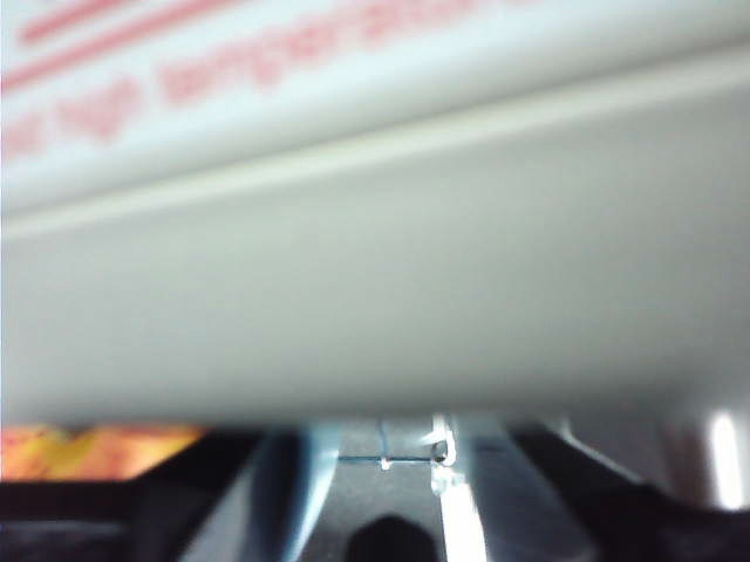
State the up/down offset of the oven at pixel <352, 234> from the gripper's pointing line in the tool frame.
up: 4.7 centimetres

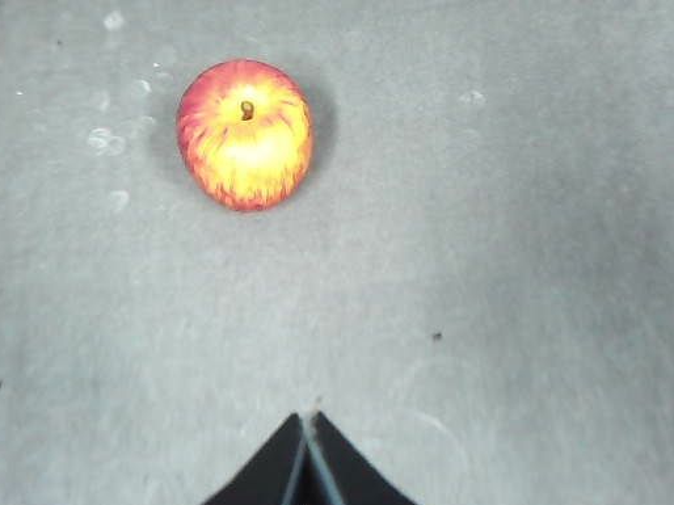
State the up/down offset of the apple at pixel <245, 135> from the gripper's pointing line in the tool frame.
up: 4.7 centimetres

